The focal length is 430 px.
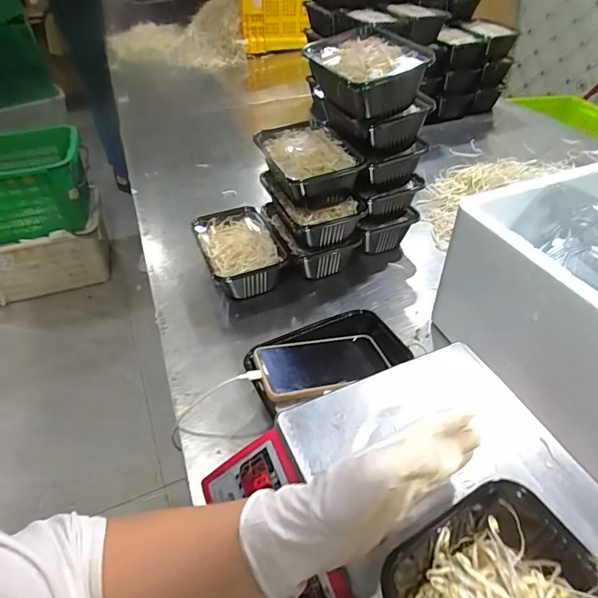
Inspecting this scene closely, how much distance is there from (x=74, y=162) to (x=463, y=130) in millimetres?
1417

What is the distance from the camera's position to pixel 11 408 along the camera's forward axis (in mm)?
1627

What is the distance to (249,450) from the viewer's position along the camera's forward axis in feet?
1.401

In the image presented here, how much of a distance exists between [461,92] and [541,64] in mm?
1327

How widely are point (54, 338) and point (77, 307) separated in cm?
17.2

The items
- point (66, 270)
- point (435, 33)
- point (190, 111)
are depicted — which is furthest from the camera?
point (66, 270)

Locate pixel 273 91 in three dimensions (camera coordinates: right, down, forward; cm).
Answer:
(-8.5, -68.1, 141.4)

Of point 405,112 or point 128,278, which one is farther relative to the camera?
point 128,278

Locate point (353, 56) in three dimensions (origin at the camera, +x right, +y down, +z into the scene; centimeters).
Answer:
(7.4, -32.9, 58.5)

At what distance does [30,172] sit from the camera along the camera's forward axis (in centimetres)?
163.7

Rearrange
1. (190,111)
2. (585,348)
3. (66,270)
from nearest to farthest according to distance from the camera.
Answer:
(585,348)
(190,111)
(66,270)

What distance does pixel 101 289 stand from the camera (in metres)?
2.046

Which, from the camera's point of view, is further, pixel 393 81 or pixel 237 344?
pixel 237 344

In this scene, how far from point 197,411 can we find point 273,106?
1099 millimetres

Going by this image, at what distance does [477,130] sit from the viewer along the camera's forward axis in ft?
3.812

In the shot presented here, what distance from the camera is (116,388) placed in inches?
64.80

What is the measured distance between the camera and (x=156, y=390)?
1.614 m

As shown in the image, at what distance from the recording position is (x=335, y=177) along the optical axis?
0.587 m

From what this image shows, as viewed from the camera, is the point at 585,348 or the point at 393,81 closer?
the point at 585,348

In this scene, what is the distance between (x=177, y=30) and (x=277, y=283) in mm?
1995

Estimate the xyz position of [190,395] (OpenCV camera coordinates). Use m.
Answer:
(-0.141, 0.126, 0.564)

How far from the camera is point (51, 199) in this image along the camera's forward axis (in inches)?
70.14

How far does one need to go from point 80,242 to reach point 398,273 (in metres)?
1.567
